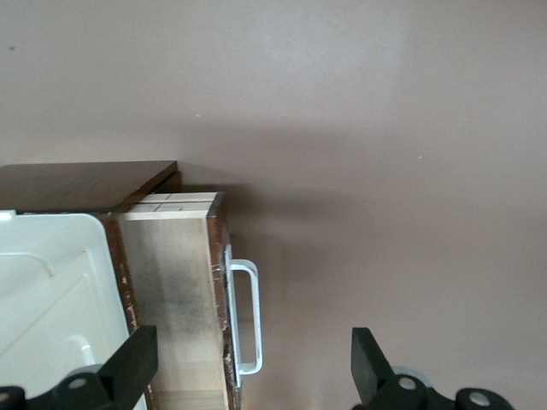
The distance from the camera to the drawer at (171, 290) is 39.0 cm.
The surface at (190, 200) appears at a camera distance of 37.0 cm.
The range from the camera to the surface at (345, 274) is 57.2 cm.
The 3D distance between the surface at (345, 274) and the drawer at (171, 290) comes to 30.4 cm.
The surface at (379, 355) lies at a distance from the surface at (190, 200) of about 29.0 cm.
